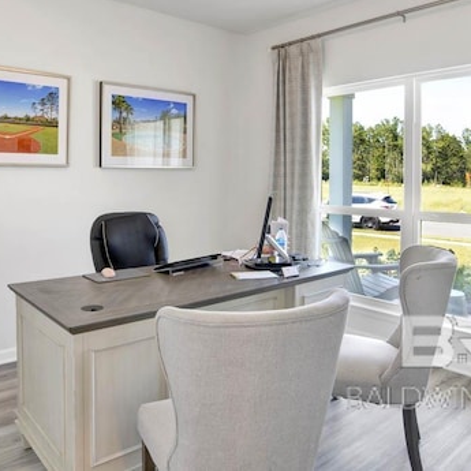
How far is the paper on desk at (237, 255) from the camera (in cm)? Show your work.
Endpoints: (221, 253), (249, 253)
True size ≈ 16.8 cm
Apparent size = 249 - 221 = 28 px
Focal length ≈ 460 px
Distance from the camera = focal length * true size / apparent size = 460 * 16.8 / 28 = 276.0 cm
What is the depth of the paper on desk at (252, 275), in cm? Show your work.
Endpoints: (232, 276), (276, 273)
True size ≈ 22.3 cm
Apparent size = sqrt((276 - 232)^2 + (276 - 273)^2) = 44 px
Distance from the camera = focal length * true size / apparent size = 460 * 22.3 / 44 = 233.1 cm
